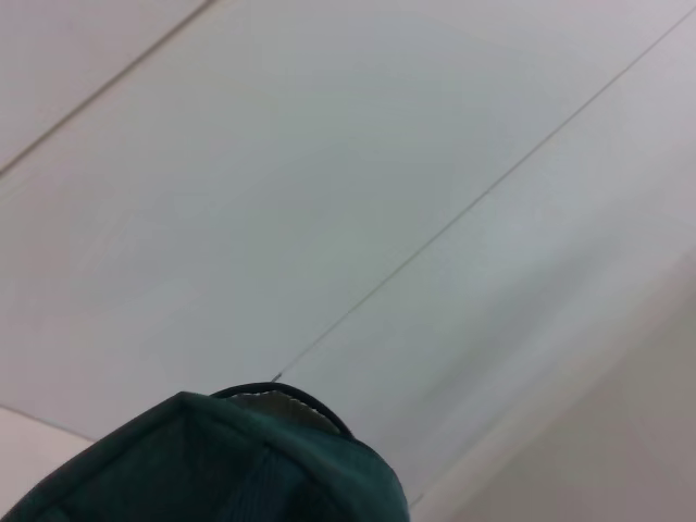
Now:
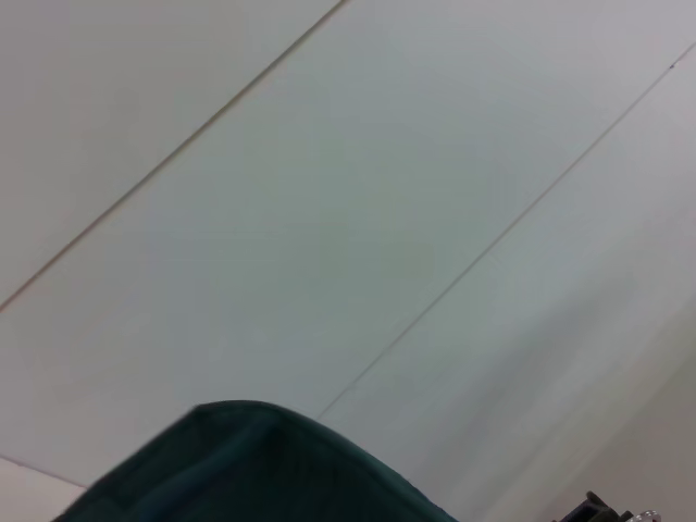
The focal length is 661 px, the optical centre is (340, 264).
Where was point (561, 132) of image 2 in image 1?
[580, 68]
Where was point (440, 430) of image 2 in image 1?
[422, 376]
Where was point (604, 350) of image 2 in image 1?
[591, 305]
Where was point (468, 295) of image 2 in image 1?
[463, 240]
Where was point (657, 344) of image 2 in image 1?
[643, 301]
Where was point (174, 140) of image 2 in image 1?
[151, 38]
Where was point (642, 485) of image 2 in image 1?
[612, 439]
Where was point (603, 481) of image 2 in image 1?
[574, 432]
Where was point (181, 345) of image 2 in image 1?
[153, 275]
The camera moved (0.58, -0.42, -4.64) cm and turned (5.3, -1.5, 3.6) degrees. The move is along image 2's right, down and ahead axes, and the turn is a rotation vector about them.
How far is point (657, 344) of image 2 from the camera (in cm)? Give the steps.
Match in image 1: (643, 301)
Lens distortion: small
With the camera's turn undone = (643, 301) rotated by (-5.3, 1.5, -3.6) degrees = (671, 344)
Parallax in x = 671 - 657 = 14 px
Pixels from centre = 671 - 340 = 331 px
Depth = (focal length · move right - pixels from centre · move ahead) / parallax = (661 · 0.58 - 331 · (-4.64)) / 14 = (383.38 - (-1535.84)) / 14 = 1919.22 / 14 = 137.1 cm
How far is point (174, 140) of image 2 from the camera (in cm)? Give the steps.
Match in image 1: (151, 38)
Lens distortion: small
With the camera's turn undone = (151, 38) rotated by (-5.3, 1.5, -3.6) degrees = (163, 117)
Parallax in y = 117 - 140 = -23 px
Pixels from centre = 117 - 264 = -147 px
Depth = (focal length · move down - pixels from centre · move ahead) / parallax = (661 · (-0.42) - (-147) · (-4.64)) / (-23) = (-277.62 - 682.08) / (-23) = -959.7 / (-23) = 41.7 cm
